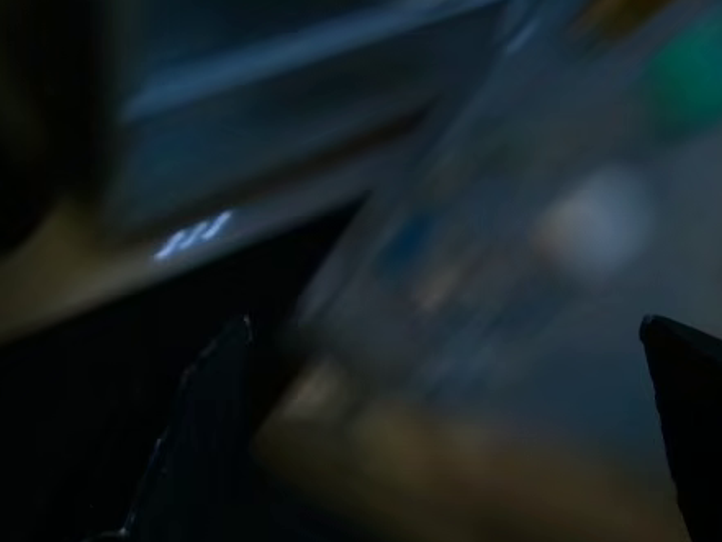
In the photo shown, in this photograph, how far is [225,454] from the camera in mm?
97

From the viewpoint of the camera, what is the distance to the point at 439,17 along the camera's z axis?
1.433 feet

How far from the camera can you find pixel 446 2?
16.94 inches

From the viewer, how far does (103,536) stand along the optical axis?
0.217 feet

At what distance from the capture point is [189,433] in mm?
82

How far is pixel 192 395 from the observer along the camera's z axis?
0.083 metres

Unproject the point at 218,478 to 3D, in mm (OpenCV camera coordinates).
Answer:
(-19, 28, 92)

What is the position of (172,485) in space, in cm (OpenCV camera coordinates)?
(-2.1, 2.4, 7.8)

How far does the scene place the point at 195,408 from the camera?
84mm

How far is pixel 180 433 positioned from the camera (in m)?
0.080

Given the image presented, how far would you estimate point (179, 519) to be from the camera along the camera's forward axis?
79mm
